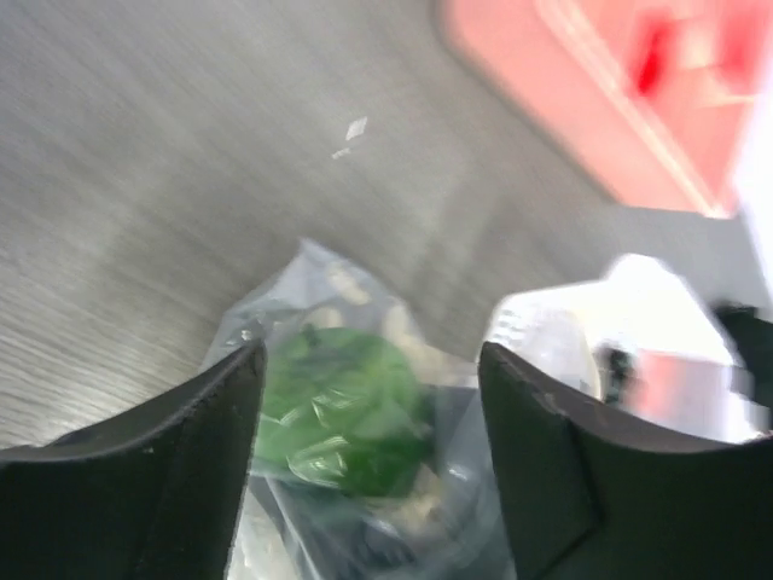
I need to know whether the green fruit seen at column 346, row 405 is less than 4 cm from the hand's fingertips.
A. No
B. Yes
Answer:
A
